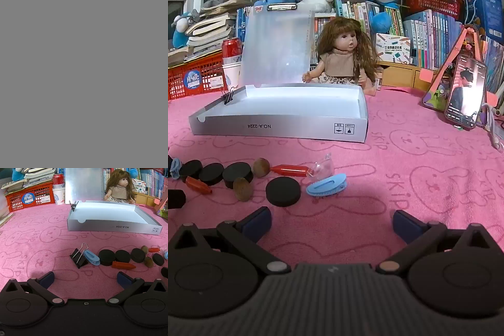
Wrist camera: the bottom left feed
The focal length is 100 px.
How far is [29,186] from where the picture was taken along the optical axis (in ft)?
1.368

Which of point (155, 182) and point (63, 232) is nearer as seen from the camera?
point (63, 232)

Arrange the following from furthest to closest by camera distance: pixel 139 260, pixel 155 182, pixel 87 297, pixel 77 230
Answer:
1. pixel 155 182
2. pixel 77 230
3. pixel 139 260
4. pixel 87 297

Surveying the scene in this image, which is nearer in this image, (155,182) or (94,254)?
(94,254)

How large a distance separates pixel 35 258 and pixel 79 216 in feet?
0.701

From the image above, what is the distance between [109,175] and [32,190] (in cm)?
48.8

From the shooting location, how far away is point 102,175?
1.402 ft

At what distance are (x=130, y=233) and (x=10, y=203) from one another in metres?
0.758

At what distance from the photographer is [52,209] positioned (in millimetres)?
414

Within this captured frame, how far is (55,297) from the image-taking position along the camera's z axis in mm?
63

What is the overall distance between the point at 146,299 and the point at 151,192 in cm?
77.9

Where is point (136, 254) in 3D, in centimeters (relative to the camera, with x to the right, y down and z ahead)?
(10.7, 0.5, 17.6)

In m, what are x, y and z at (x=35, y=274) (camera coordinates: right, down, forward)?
(-0.088, 0.041, 0.156)

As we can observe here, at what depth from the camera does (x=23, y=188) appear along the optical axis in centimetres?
41.3

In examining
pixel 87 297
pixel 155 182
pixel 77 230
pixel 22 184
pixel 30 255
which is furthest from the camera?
pixel 155 182

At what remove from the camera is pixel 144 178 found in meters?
0.431

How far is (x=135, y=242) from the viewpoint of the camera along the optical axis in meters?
0.222

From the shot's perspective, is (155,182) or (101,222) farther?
(155,182)

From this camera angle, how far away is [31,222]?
318 millimetres

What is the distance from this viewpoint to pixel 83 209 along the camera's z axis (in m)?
0.374

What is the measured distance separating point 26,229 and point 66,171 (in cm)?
40.7

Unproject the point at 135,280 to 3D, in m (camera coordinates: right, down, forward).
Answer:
(0.055, 0.031, 0.091)

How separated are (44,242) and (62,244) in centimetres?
5.0
